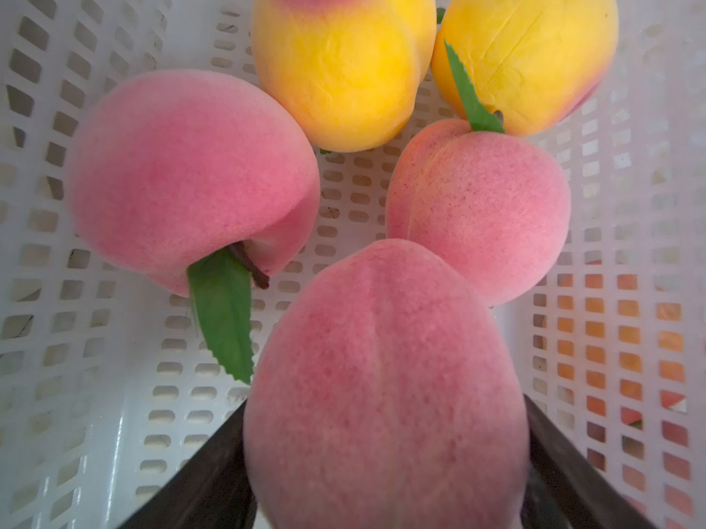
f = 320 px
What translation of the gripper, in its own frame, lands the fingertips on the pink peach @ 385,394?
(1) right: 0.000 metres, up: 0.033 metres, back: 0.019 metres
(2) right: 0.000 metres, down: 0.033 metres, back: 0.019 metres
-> 1
